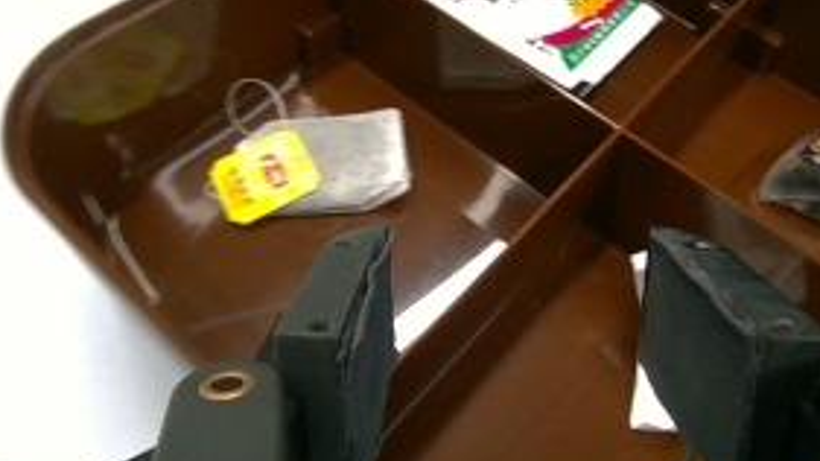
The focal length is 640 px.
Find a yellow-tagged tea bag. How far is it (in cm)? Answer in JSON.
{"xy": [264, 176], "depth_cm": 21.2}
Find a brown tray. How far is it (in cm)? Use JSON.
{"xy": [806, 42], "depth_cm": 25.4}
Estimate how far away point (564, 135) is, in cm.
20.0
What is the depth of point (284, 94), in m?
0.24
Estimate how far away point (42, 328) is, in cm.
19.0
